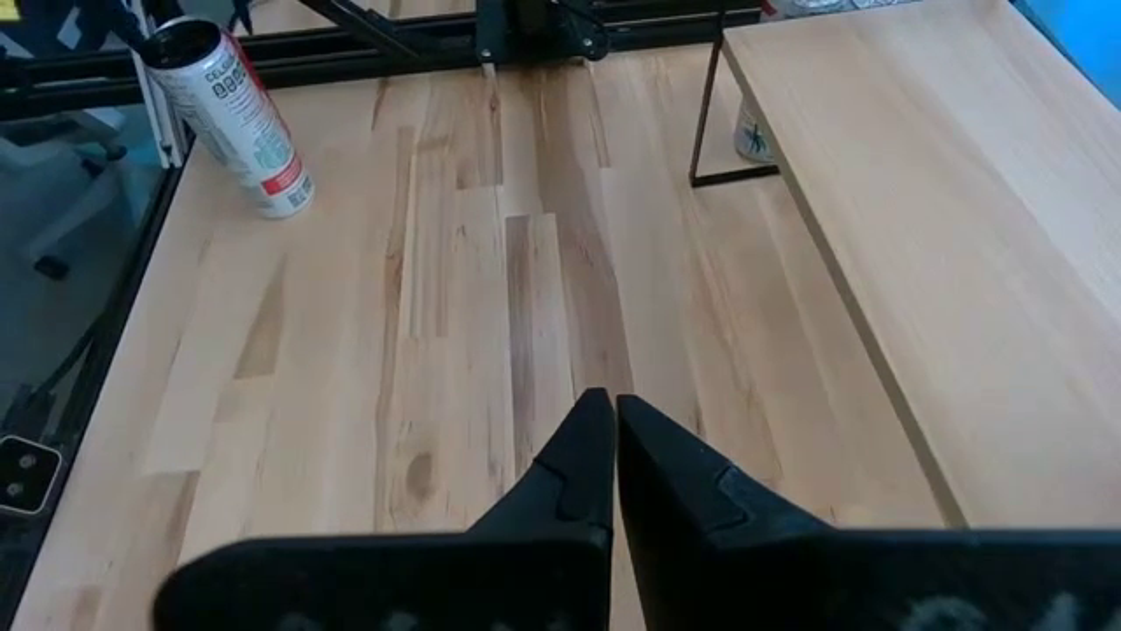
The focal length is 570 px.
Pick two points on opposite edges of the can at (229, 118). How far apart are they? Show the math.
Physical size: about 6.1 cm
Edge pixels: (201, 138), (267, 93)
Apparent size = sqrt((267 - 201)^2 + (138 - 93)^2) = 80 px
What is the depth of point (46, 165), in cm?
173.4
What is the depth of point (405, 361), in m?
0.433
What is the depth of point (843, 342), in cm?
42.3
